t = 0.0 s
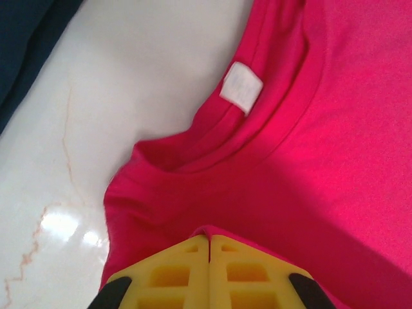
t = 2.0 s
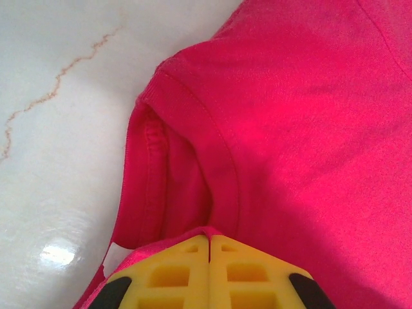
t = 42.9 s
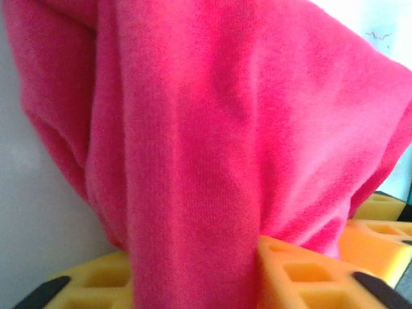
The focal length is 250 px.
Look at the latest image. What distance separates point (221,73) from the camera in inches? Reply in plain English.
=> The distance between the camera and point (221,73) comes out to 2.8 in.
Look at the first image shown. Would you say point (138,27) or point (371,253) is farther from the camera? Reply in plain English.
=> Between point (138,27) and point (371,253), the one lying at greater depth is point (371,253).
